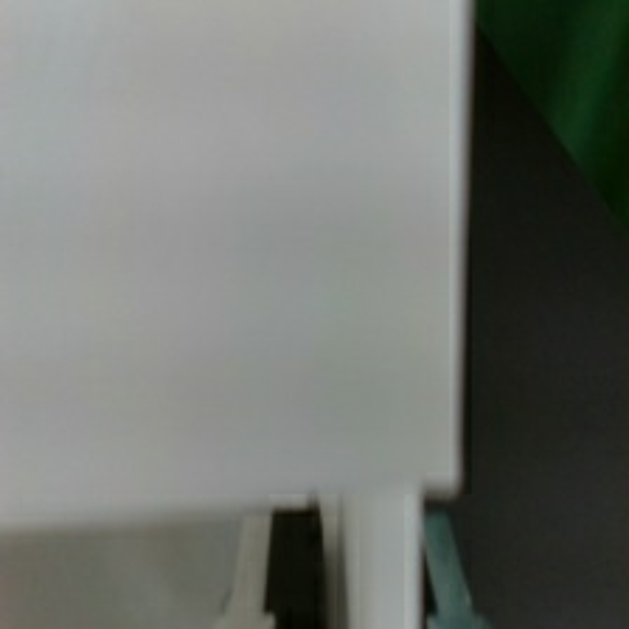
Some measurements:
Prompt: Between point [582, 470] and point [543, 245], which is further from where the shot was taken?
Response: point [543, 245]

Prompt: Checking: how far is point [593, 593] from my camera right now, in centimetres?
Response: 18.5

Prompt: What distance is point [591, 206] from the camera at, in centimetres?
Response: 33.8

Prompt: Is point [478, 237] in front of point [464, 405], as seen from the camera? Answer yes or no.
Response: No

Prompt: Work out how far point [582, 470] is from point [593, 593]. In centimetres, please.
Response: 4.1

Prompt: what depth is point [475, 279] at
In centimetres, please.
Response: 29.6

